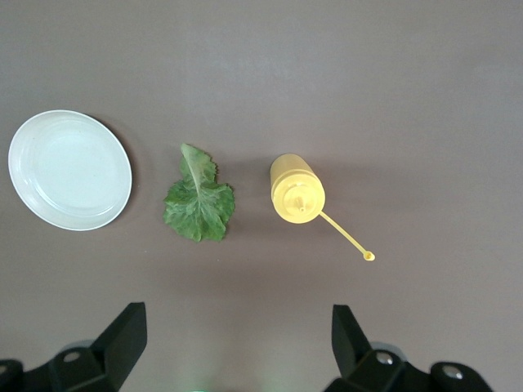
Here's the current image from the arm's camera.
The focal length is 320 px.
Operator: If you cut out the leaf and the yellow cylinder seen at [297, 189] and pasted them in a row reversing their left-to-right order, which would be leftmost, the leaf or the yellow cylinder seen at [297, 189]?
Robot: the yellow cylinder
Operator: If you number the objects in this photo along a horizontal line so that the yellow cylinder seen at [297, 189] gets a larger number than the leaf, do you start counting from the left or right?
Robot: left
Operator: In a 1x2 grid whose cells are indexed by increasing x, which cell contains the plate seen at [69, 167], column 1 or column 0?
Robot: column 0
